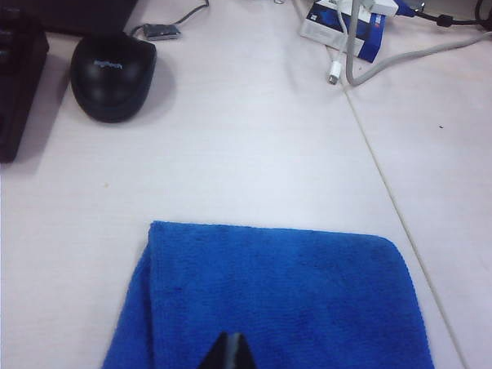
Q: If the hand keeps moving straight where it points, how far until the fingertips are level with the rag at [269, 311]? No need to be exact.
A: 8 cm.
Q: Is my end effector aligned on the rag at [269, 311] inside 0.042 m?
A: Nope.
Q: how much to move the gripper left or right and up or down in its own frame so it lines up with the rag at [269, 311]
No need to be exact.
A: Right by 1 cm, down by 8 cm.
